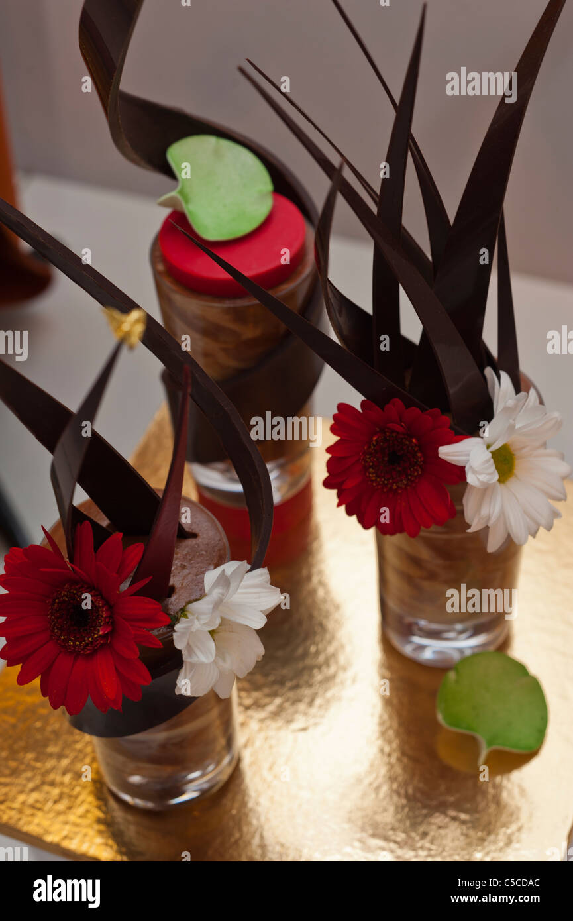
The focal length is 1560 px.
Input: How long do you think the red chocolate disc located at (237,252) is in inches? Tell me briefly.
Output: About 2.4 inches, I think.
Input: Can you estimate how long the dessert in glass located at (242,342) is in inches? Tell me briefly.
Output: 5.1 inches, roughly.
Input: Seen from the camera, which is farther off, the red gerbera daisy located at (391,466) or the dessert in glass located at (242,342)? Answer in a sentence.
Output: The dessert in glass is further away.
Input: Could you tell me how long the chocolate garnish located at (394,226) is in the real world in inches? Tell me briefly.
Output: Roughly 5.2 inches.
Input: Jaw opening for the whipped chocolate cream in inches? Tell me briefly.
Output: 2.5 inches wide.
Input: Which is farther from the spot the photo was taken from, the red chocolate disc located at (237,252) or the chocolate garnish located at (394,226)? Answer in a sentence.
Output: The red chocolate disc is further away.
